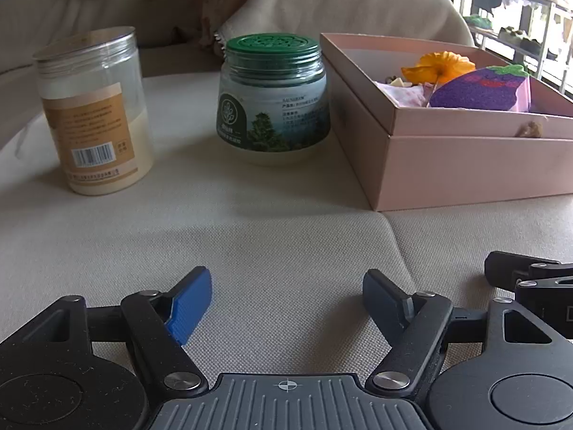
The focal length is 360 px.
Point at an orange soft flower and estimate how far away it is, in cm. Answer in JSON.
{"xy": [442, 63], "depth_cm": 29.1}
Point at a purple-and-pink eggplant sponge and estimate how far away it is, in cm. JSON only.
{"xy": [482, 90], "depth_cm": 22.3}
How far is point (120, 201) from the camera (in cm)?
21.6
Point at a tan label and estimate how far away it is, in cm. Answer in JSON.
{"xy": [94, 111], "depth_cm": 18.8}
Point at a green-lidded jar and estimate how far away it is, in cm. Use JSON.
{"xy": [273, 98], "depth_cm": 21.7}
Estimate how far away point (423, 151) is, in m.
0.189
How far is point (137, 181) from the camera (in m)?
0.233
